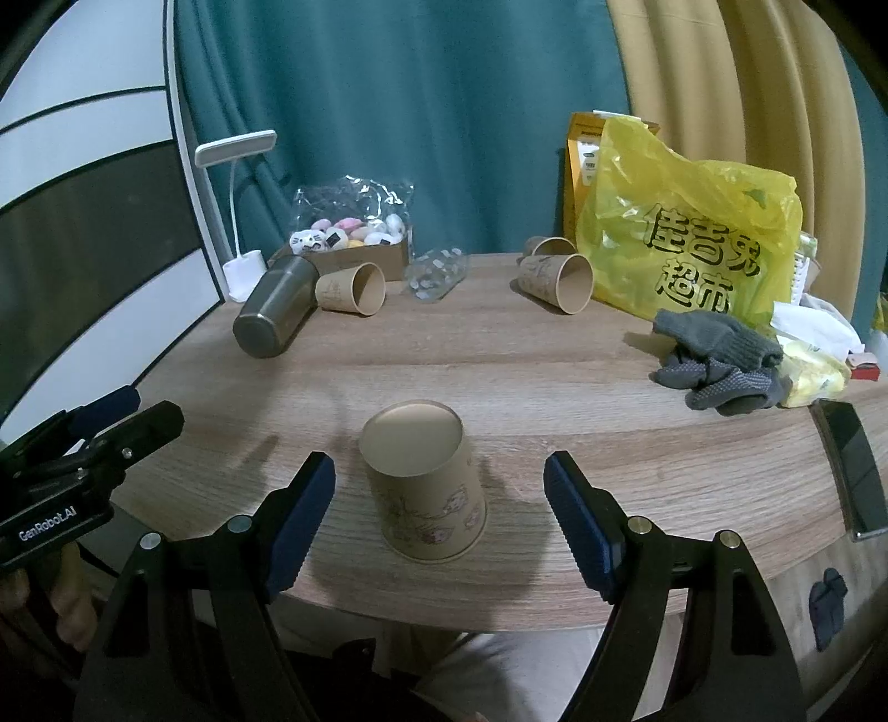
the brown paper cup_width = 2.1 inches
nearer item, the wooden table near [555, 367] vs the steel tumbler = the wooden table
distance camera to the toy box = 21.0 inches
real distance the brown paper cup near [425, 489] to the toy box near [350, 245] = 19.0 inches
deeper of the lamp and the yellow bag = the lamp
